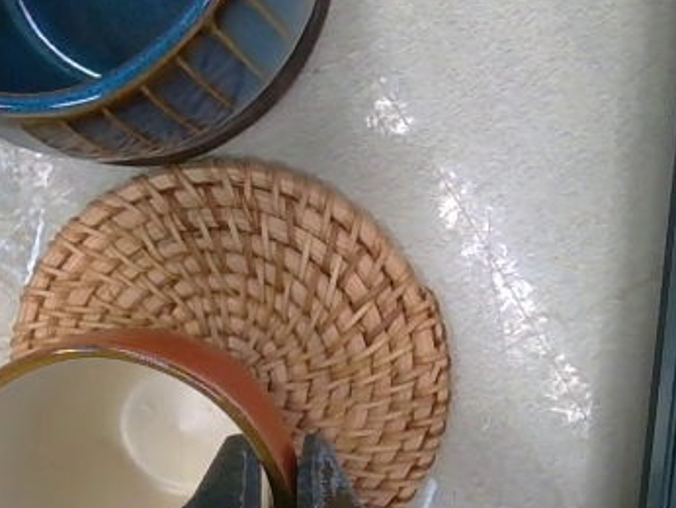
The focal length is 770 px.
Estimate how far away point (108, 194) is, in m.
0.179
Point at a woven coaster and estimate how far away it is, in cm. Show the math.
Location: (245, 256)
Edges: (67, 224), (448, 395)
Apparent size = sqrt((448 - 67)**2 + (395 - 224)**2) = 418 px
Actual size ~ 9.8 cm
Distance = focal length * actual size / apparent size = 770 * 9.8 / 418 = 18.1 cm
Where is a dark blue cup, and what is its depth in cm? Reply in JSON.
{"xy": [124, 22], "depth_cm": 16.8}
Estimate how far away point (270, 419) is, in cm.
13.8
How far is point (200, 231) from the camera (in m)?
0.178
